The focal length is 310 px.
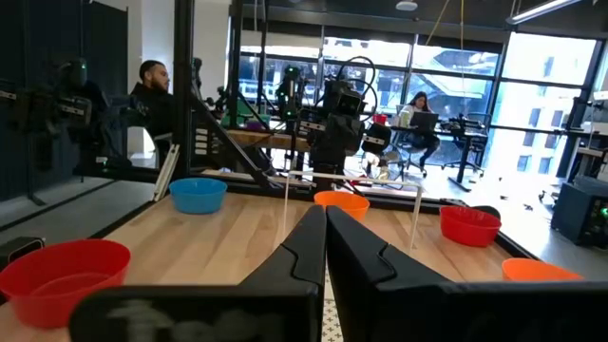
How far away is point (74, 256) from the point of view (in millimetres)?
389

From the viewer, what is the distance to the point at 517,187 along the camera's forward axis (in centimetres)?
439.2

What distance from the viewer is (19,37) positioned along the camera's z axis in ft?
7.038

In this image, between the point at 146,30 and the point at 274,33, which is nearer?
the point at 146,30

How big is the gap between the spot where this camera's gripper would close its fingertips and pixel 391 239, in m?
0.532

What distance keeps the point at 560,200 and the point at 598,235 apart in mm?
423

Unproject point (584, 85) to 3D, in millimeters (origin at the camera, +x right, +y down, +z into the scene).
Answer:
(3958, -1189, 4291)

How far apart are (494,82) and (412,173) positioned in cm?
172.2

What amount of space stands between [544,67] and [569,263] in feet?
10.254

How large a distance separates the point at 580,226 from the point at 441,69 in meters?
2.596

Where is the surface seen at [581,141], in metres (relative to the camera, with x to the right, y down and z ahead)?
(3.355, -0.346, 3.671)

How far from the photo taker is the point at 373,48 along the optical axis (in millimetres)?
4438

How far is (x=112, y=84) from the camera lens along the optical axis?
9.800ft

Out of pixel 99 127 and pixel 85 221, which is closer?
pixel 99 127

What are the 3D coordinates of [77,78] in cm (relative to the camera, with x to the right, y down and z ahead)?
(-58.6, -23.9, 79.9)

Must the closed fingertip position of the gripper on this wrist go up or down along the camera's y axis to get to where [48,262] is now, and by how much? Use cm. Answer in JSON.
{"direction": "down", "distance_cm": 9.3}

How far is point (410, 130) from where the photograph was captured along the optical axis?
4338 millimetres

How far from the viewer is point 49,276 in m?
0.370

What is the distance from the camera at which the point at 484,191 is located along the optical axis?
433.7 centimetres

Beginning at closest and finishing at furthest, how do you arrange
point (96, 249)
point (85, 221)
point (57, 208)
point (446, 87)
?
1. point (96, 249)
2. point (85, 221)
3. point (57, 208)
4. point (446, 87)

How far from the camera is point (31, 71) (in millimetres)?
2234

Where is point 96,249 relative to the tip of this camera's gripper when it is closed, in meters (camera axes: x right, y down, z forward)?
(-0.278, 0.085, 0.289)

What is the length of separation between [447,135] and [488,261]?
435.2 cm

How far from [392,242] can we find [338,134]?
23.0 centimetres

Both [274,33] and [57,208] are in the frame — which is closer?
[57,208]

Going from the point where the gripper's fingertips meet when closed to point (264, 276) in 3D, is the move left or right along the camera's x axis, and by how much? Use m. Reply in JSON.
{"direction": "left", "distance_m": 0.018}

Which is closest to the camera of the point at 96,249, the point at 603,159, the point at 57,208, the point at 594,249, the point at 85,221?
the point at 96,249
